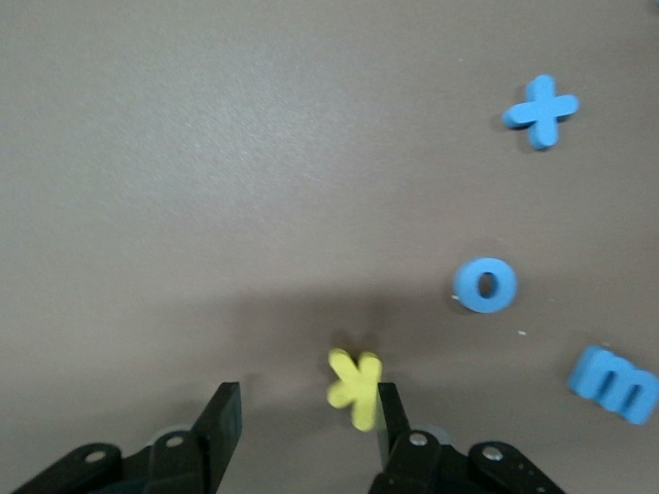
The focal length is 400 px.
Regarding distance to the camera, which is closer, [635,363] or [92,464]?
[92,464]

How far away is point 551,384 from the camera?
18.5cm

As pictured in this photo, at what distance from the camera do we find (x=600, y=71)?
0.573 ft

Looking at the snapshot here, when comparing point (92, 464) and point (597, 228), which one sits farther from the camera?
point (597, 228)

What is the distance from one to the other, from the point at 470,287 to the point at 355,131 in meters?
0.084

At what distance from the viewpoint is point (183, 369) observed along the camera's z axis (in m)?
0.177

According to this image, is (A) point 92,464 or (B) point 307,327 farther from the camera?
(B) point 307,327

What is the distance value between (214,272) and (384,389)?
86mm

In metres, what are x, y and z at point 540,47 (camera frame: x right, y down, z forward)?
(0.091, -0.089, 0.173)

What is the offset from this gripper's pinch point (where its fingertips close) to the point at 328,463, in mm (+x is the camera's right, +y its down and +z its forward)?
(9, 36, 18)

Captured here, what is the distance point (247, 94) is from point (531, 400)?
0.189m

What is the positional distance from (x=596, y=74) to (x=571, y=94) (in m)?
0.014

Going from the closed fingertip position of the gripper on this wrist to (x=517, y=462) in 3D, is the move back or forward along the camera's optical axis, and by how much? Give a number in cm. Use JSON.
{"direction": "back", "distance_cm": 6.3}

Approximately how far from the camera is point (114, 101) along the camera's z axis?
16.7 cm

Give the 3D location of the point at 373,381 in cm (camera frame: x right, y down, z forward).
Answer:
(1.8, 5.7, 17.4)

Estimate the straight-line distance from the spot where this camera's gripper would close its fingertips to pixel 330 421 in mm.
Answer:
25

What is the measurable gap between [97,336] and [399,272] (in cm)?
13.6

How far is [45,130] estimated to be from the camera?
0.547ft

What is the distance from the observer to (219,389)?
5.89 inches

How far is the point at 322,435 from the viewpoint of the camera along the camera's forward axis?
182 mm

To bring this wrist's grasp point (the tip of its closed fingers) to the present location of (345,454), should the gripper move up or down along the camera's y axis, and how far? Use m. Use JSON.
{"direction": "down", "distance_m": 0.031}

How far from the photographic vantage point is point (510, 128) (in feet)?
0.574

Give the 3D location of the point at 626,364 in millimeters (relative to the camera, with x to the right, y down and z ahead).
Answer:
(134, 52, 180)

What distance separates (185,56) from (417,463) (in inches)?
6.82

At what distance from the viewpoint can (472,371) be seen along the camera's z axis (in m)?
0.182
